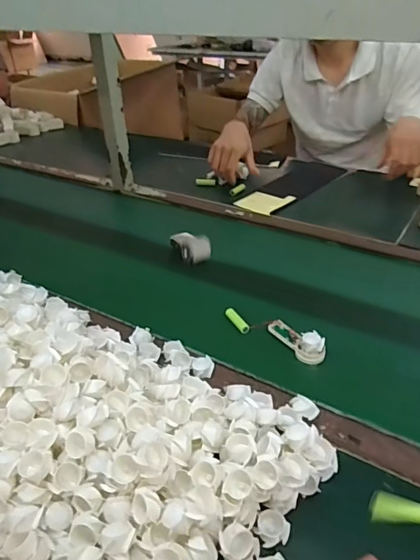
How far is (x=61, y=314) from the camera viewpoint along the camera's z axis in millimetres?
579

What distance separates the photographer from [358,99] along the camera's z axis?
123.2 centimetres

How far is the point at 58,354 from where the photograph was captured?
49.2cm

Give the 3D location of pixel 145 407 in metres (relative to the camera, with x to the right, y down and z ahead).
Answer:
(-0.067, 0.134, 0.471)

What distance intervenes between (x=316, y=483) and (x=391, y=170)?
0.757 m

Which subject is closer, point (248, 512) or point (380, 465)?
point (248, 512)

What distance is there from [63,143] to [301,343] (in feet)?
4.946

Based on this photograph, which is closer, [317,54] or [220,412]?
[220,412]

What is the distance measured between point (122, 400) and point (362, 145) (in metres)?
1.143

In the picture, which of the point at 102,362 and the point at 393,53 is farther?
the point at 393,53

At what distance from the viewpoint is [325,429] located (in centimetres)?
51.4

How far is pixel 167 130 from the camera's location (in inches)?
81.97

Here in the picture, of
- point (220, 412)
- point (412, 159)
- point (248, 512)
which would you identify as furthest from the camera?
point (412, 159)

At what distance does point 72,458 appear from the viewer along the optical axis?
0.429 meters

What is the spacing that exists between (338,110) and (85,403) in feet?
3.594

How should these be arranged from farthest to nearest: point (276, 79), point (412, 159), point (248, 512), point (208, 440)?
1. point (276, 79)
2. point (412, 159)
3. point (208, 440)
4. point (248, 512)

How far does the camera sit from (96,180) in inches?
47.59

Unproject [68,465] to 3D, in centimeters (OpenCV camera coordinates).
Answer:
(-13.4, 17.6, 42.8)

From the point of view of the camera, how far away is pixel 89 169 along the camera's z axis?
1.911 meters

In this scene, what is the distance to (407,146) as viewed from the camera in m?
0.988

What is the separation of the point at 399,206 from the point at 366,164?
0.858ft

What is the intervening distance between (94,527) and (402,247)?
825 mm

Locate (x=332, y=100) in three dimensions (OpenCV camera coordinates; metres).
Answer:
(0.340, -0.498, 1.248)
